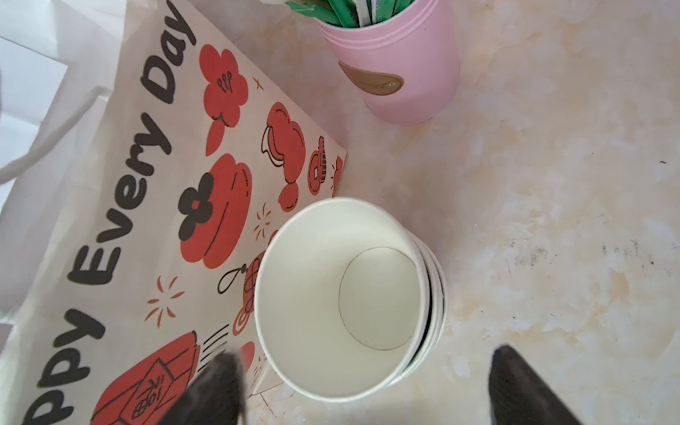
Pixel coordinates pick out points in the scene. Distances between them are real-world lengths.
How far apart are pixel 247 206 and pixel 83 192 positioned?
0.100 m

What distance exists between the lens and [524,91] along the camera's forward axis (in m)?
0.343

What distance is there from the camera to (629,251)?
298mm

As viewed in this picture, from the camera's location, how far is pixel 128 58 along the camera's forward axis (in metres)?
0.145

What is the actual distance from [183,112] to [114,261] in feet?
0.207

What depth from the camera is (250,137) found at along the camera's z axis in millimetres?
224

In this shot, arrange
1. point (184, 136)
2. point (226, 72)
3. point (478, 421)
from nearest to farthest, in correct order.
point (184, 136) < point (226, 72) < point (478, 421)

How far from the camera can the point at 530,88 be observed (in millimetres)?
341

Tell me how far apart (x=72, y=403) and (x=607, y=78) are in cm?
41.2

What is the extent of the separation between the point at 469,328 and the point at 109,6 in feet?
1.101

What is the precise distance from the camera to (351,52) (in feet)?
0.867

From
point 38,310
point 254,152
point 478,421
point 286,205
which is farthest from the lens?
point 478,421

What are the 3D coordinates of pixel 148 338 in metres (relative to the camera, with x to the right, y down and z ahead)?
(-0.084, 0.050, 0.189)

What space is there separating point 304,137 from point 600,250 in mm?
249

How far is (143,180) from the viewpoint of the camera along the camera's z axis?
162mm

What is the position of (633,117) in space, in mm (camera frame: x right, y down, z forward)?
(251, -76, 308)

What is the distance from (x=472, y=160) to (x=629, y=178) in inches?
4.94

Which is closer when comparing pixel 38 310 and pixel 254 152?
pixel 38 310

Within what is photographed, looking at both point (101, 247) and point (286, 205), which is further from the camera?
point (286, 205)

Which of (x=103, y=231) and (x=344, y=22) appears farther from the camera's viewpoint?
(x=344, y=22)

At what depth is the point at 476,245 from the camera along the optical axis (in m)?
0.338

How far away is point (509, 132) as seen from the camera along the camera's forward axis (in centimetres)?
34.2

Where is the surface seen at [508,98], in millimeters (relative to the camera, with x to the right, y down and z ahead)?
(160, -102, 347)
